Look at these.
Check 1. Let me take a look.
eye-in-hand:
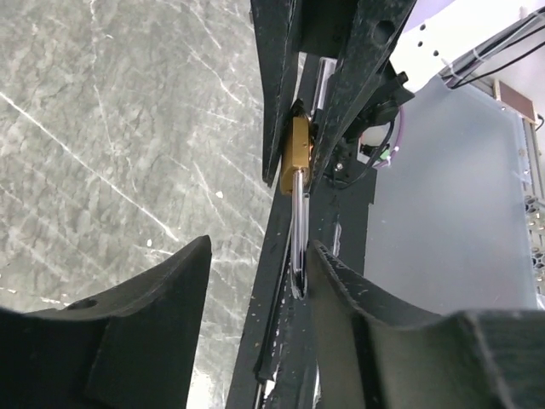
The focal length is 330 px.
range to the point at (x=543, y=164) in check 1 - 30.4 inches.
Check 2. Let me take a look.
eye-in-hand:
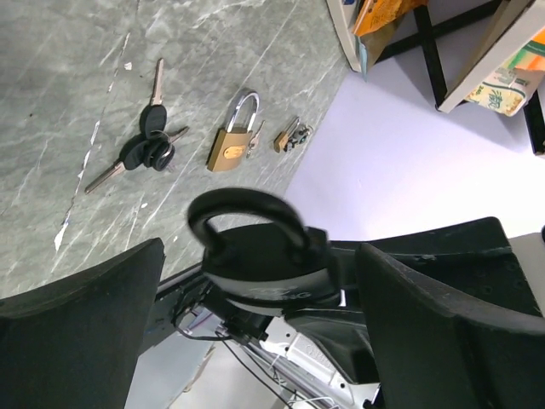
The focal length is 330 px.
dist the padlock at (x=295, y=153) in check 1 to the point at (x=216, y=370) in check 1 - 12.1 inches.
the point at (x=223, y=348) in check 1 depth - 14.8 inches.
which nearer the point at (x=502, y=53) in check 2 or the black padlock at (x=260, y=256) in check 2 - The black padlock at (x=260, y=256) in check 2.
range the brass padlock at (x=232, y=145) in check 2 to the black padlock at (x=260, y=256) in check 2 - 11.0 inches.
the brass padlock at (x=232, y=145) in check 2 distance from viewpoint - 15.5 inches.
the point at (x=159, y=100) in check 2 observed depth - 10.5 inches.
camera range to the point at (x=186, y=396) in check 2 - 46.1 inches.
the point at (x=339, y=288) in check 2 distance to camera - 6.0 inches.
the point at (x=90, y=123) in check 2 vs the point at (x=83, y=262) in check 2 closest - The point at (x=90, y=123) in check 2.
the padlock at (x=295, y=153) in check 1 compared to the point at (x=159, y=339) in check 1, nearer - The point at (x=159, y=339) in check 1.
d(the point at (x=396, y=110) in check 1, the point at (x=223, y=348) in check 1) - 14.4 inches.
